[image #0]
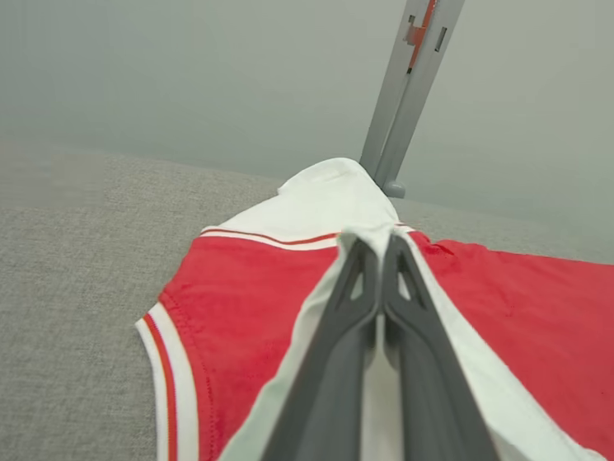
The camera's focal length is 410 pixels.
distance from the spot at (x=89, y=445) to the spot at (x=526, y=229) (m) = 0.398
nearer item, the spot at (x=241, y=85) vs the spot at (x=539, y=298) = spot at (x=539, y=298)
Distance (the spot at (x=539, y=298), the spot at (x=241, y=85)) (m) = 0.490
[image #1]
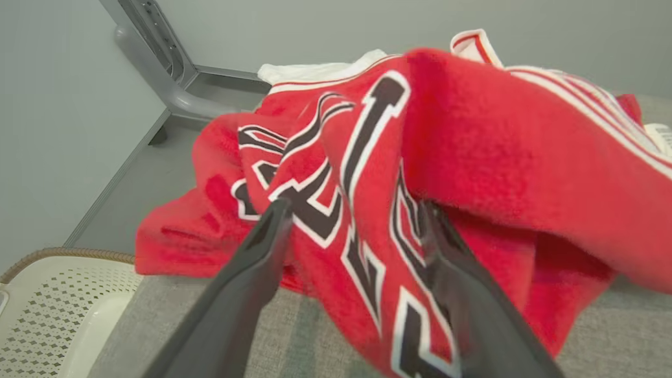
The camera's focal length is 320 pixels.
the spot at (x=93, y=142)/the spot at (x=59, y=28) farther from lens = spot at (x=93, y=142)
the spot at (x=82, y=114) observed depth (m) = 0.504
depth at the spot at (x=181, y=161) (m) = 0.665
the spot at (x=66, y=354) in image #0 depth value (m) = 0.192
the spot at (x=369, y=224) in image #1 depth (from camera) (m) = 0.081
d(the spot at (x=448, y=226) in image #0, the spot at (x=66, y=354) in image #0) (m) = 0.298
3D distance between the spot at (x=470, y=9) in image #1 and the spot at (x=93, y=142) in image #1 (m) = 0.629
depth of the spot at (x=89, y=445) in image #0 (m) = 0.164
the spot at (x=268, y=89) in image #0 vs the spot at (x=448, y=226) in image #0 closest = spot at (x=448, y=226) in image #0
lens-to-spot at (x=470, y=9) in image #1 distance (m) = 0.425
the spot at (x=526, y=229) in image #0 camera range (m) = 0.395
